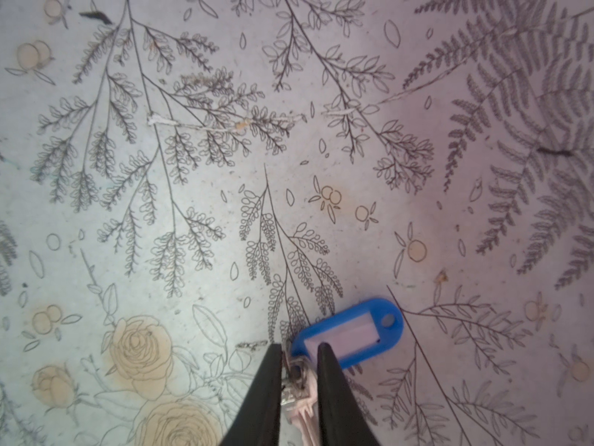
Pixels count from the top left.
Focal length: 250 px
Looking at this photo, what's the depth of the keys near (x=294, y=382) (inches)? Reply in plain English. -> About 4.1 inches from the camera.
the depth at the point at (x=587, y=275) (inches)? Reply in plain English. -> I'd say 4.2 inches.
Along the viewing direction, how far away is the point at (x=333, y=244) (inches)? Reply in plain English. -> 4.1 inches, roughly.
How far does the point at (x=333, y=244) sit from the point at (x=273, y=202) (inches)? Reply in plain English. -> Around 1.2 inches.
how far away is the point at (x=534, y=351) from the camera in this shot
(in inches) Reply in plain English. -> 4.3 inches or so.
